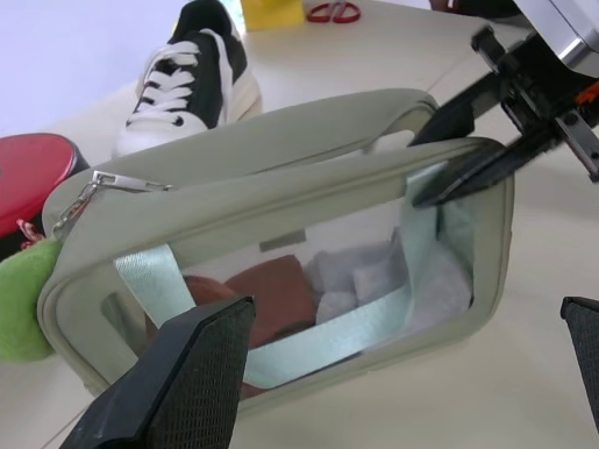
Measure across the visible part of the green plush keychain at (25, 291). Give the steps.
Physical size ≈ 5.8 cm
Edge pixels: (21, 362), (29, 247)
Apparent size = sqrt((29 - 21)^2 + (362 - 247)^2) = 115 px
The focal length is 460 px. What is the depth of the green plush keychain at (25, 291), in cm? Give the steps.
Depth = focal length * physical size / apparent size = 460 * 5.8 / 115 = 23.2 cm
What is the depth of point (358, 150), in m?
0.282
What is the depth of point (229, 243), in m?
0.214
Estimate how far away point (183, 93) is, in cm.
45.2
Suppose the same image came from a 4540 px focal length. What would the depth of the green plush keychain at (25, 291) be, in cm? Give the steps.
Depth = focal length * physical size / apparent size = 4540 * 5.8 / 115 = 229.0 cm
